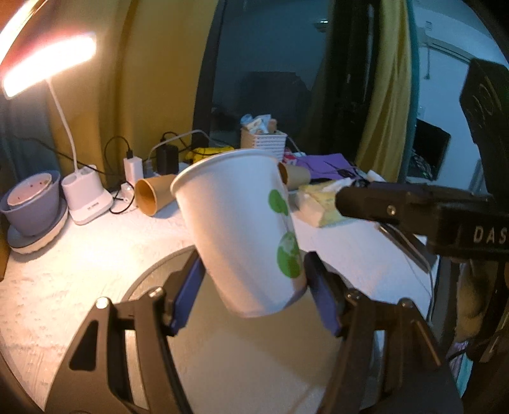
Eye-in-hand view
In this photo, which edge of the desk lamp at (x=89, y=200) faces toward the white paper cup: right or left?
Right

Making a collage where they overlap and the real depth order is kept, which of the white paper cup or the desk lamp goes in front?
The white paper cup

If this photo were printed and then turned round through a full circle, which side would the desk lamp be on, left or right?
Left

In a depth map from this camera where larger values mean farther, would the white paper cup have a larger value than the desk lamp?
No

